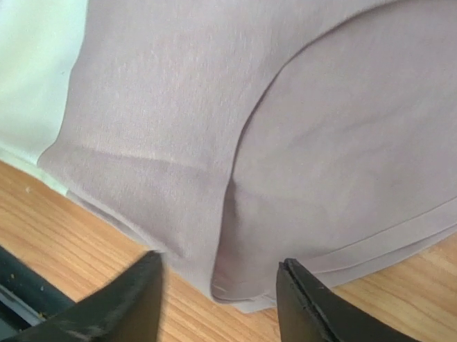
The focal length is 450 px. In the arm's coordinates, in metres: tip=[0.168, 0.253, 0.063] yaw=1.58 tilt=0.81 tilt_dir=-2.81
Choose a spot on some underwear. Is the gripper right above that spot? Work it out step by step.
Underwear: at (277, 114)
Spot straight below the gripper: (256, 241)
Error right in the picture ≈ 0.009 m
Error up in the picture ≈ 0.054 m
Picture right, in the arm's axes = (cos(yaw), sin(yaw)) = (cos(1.58), sin(1.58)) = (-0.009, 1.000)
Picture up, in the arm's axes = (-sin(yaw), cos(yaw)) = (-1.000, -0.009)
Move = error right × picture right + error up × picture up = 0.009 × (-0.009, 1.000) + 0.054 × (-1.000, -0.009) = (-0.054, 0.009) m
Goal = tip + move = (0.168, 0.253) + (-0.054, 0.009) = (0.114, 0.262) m
Distance to move = √((-0.054)² + 0.009²) = 0.055 m
Lined up (within 0.02 m)? 0.055 ≥ 0.02, so no
